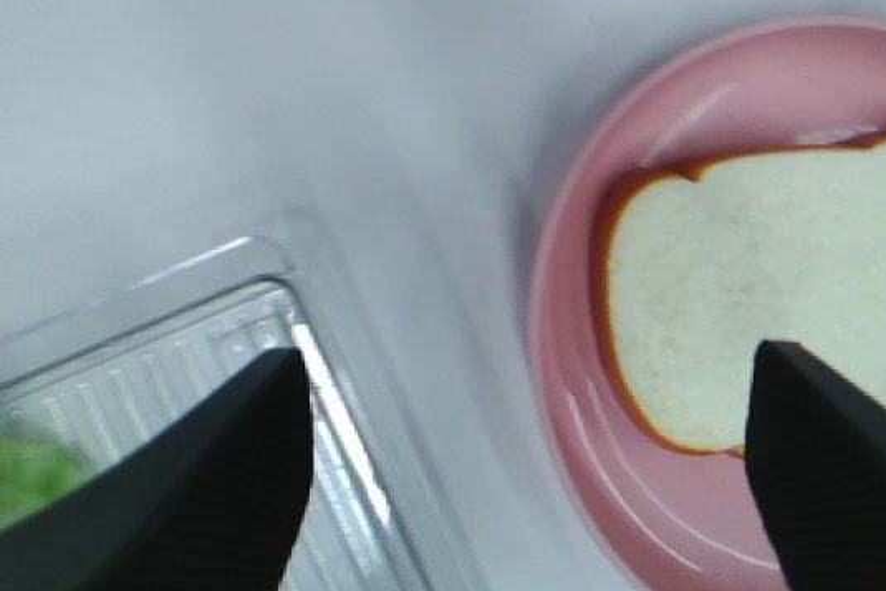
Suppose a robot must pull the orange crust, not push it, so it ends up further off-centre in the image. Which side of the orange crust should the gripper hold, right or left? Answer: Right
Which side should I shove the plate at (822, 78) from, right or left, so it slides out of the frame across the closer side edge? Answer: Left
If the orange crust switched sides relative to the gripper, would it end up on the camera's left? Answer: Yes
